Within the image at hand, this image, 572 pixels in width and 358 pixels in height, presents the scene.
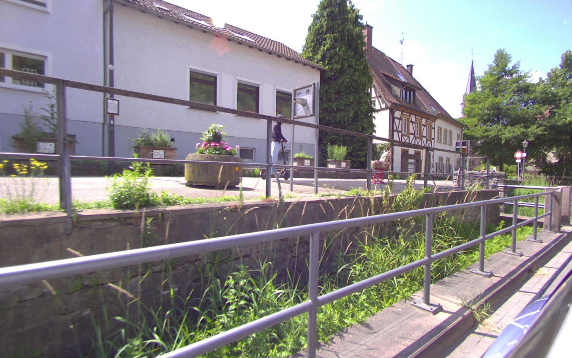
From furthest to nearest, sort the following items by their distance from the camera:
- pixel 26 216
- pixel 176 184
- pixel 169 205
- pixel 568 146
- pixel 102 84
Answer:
pixel 568 146 > pixel 176 184 > pixel 169 205 > pixel 102 84 > pixel 26 216

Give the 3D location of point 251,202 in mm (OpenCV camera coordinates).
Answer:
(-336, 279, 3222)

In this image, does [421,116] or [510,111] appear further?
[510,111]

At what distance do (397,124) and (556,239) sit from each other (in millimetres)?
17696

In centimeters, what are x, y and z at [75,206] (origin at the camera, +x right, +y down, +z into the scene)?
(-156, 23, 223)

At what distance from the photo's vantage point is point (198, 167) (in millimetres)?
4814

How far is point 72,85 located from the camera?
2.27 m

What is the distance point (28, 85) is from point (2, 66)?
10.8 meters

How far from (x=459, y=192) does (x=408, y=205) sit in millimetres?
2674

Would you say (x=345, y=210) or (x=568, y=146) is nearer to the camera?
(x=345, y=210)

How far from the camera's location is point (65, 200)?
8.66 ft

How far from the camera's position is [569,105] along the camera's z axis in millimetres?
32610

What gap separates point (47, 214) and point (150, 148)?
6.22m

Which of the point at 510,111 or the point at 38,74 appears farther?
the point at 510,111

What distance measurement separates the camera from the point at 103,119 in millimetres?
11393

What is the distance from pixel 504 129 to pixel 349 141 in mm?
23744

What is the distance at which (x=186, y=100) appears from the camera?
9.41 ft

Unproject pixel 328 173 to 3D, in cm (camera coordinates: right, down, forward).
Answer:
(201, -10, 1286)

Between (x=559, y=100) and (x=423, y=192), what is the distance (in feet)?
137

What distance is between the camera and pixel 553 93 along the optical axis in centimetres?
3511

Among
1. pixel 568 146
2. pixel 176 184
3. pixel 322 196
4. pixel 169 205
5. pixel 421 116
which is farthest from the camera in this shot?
pixel 568 146

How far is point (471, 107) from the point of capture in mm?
36111

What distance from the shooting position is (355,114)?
19.7 m
